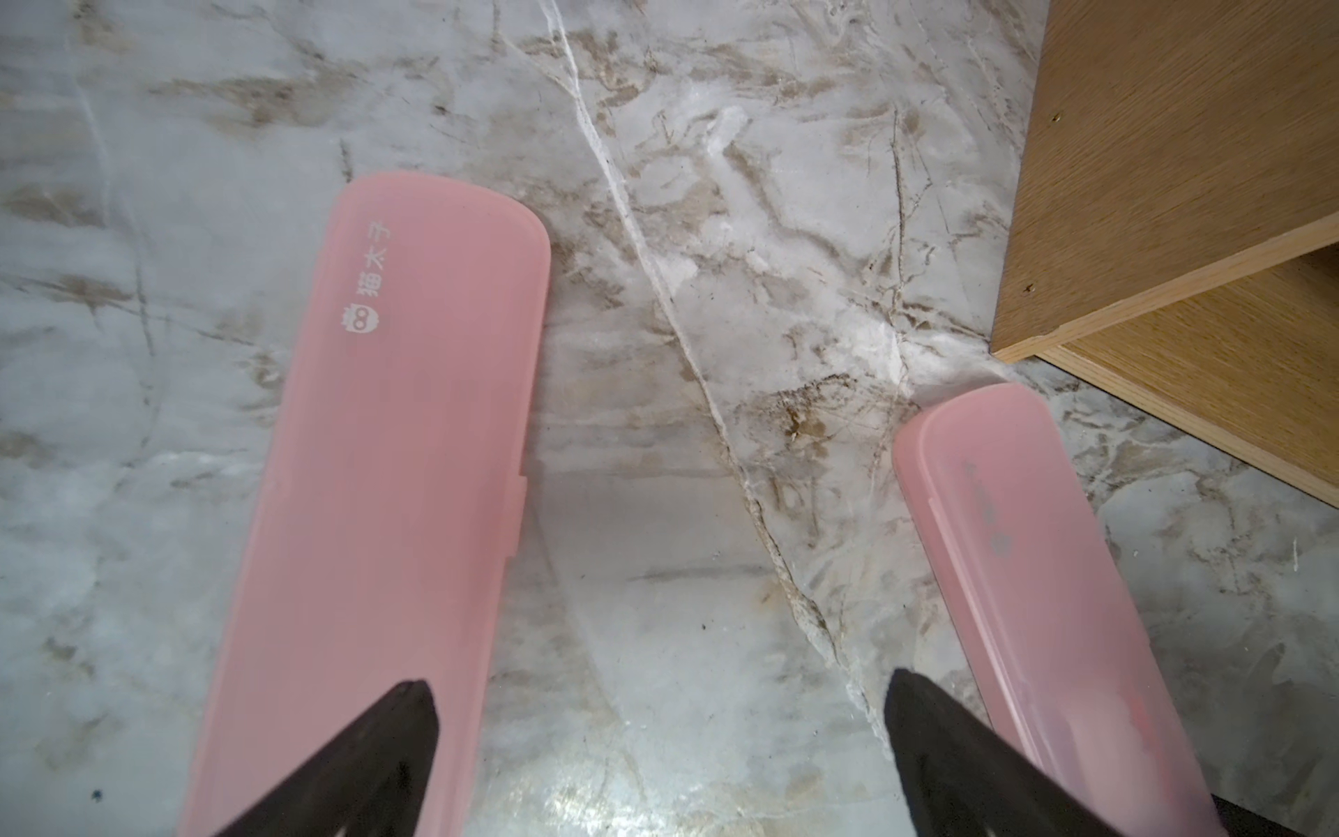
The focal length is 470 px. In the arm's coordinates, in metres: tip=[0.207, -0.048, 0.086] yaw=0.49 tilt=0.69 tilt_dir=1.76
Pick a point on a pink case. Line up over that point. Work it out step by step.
Pink case: at (392, 489)
Spot straight below the gripper: (610, 624)
Gap right in the image: about -0.077 m
Gap up in the image: about 0.045 m
Image right, in the arm's axes = (cos(yaw), sin(yaw)) = (cos(0.49), sin(0.49)) = (0.882, 0.471)
Image up, in the arm's axes = (-sin(yaw), cos(yaw)) = (-0.471, 0.882)
Move = gap right * image right + gap up * image up = -0.077 * (0.882, 0.471) + 0.045 * (-0.471, 0.882) = (-0.089, 0.003) m
New position = tip + move = (0.207, -0.048) + (-0.089, 0.003) = (0.118, -0.045) m
Length of the move = sqrt((-0.089)^2 + 0.003^2) = 0.089 m
Lined up already (within 0.02 m)? 0.089 >= 0.02, so no
